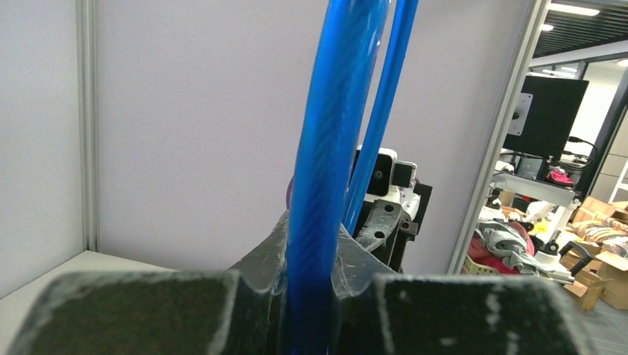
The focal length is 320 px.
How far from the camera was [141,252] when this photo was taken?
960mm

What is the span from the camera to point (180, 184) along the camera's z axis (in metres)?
0.89

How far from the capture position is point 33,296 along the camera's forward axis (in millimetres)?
725

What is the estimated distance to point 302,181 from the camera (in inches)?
3.03

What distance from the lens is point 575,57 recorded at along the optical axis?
4.71m

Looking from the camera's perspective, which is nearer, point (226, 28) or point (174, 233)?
point (226, 28)

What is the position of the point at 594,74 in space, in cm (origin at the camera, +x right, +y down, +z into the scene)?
(389.3, -142.4, 437.7)

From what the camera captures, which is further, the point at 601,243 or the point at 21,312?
the point at 601,243

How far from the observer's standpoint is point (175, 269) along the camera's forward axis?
96.3 centimetres

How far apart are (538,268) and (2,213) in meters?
1.24

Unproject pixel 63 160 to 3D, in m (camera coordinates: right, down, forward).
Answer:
(-0.640, -0.044, 0.814)

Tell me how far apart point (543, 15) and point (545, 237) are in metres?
0.86

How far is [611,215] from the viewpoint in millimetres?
3531

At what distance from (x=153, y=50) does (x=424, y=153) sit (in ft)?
2.38

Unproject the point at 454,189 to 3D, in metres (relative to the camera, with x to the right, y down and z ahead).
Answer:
(0.356, 0.031, 0.811)

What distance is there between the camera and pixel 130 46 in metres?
0.80

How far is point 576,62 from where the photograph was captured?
4.71 m

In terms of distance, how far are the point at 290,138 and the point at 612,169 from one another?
4.97 m

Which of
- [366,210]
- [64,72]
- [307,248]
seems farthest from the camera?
[64,72]

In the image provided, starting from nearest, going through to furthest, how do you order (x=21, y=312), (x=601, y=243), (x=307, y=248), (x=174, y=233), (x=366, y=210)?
(x=307, y=248), (x=366, y=210), (x=21, y=312), (x=174, y=233), (x=601, y=243)

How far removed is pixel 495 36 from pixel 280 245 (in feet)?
2.67

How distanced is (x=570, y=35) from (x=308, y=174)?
20.284ft

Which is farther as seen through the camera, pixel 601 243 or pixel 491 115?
pixel 601 243
